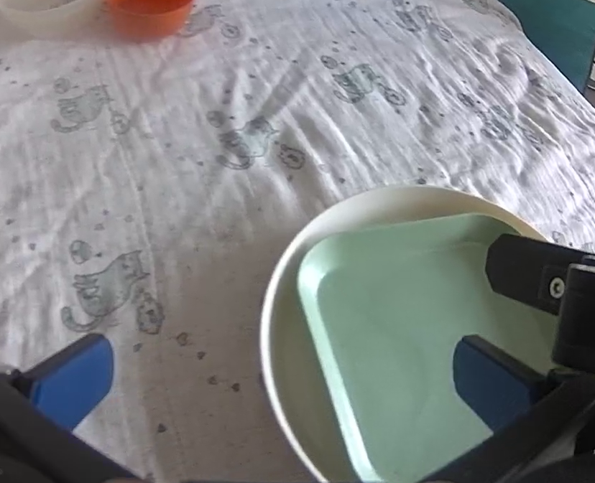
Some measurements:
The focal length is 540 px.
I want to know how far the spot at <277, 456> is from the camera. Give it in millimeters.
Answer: ~220 millimeters
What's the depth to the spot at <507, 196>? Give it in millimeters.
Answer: ~331 millimeters
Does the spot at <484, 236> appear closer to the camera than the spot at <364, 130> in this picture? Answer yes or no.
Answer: Yes
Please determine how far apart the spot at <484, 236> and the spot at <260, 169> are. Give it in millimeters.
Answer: ~136 millimeters
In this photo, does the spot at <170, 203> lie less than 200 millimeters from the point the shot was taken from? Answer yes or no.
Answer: No
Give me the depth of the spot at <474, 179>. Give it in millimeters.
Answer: ~333 millimeters
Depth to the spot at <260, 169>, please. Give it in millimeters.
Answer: ~309 millimeters
